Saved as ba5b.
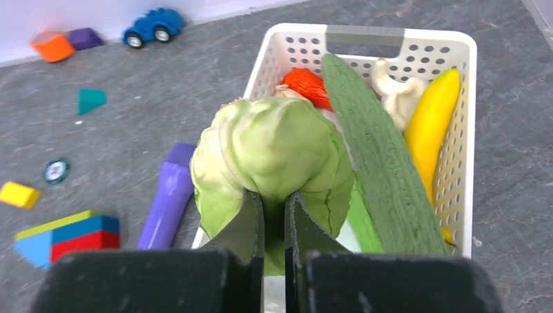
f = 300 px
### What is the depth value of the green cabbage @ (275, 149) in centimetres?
approx. 12.5 cm

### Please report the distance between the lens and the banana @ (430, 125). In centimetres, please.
approx. 28.3 cm

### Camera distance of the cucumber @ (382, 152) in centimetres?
approx. 25.4 cm

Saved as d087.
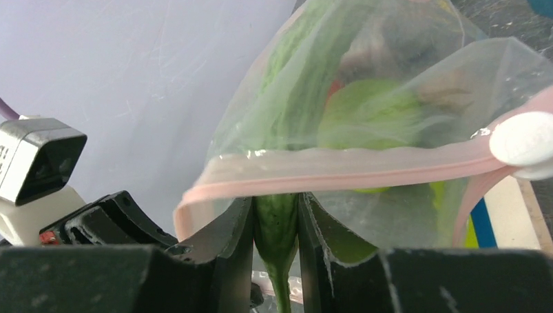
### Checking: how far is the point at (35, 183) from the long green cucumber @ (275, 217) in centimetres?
approx. 15.3 cm

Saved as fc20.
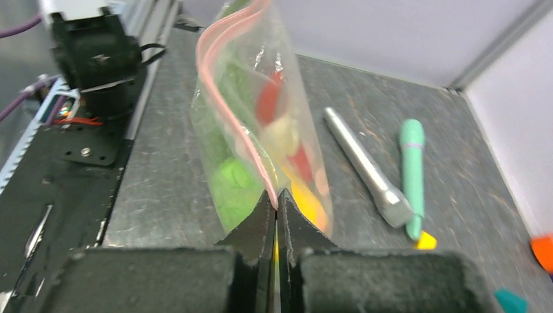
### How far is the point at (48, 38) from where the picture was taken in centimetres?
approx. 48.1 cm

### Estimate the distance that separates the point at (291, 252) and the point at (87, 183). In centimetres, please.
approx. 38.6 cm

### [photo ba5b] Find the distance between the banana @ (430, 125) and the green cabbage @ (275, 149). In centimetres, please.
approx. 21.8 cm

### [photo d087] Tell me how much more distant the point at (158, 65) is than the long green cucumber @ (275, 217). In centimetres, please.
approx. 46.5 cm

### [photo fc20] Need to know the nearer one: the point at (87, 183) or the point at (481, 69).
the point at (87, 183)

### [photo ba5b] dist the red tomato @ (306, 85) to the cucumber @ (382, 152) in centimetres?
approx. 13.9 cm

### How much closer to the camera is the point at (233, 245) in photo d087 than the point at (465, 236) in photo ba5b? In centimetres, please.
13.3 cm

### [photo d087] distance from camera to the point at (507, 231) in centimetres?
approx. 16.6 cm

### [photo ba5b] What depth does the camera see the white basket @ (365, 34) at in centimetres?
approx. 30.6 cm

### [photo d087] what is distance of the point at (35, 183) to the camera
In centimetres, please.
approx. 17.6 cm

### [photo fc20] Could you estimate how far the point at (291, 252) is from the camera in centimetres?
approx. 7.4 cm

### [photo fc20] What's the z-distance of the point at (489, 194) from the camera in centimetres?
approx. 56.9 cm

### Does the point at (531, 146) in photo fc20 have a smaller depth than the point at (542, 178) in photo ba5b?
no

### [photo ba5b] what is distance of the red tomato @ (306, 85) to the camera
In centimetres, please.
approx. 35.3 cm

